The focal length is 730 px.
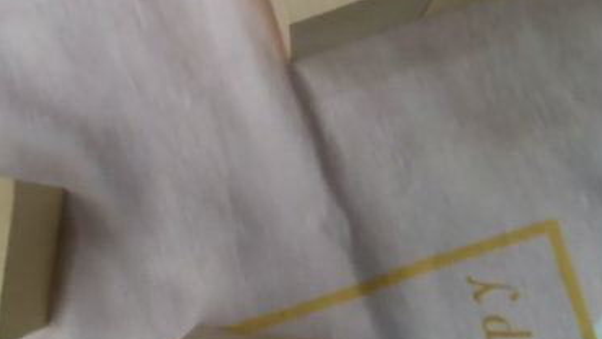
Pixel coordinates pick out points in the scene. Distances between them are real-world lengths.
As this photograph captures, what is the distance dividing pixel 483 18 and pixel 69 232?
0.197 metres

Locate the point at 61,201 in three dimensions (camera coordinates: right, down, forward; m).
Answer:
(-0.101, 0.013, 0.307)

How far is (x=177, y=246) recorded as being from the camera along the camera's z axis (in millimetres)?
308

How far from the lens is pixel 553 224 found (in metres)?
0.311

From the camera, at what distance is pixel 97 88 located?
0.315 m

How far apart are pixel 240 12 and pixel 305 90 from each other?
0.044 meters

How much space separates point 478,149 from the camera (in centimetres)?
31.3

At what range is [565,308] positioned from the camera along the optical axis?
30.8cm

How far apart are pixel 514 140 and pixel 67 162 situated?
7.44 inches

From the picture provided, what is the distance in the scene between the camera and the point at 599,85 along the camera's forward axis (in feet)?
1.034

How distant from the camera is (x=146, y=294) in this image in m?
0.307

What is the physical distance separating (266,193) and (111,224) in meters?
0.067

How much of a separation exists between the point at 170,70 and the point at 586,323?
0.203 m

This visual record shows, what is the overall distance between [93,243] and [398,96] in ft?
0.471

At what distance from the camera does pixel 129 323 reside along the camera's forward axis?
1.004 feet

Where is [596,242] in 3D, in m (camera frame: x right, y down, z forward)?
(0.121, 0.030, 0.310)

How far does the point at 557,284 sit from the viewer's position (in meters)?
0.309

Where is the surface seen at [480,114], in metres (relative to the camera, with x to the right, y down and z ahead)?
(0.075, -0.023, 0.314)
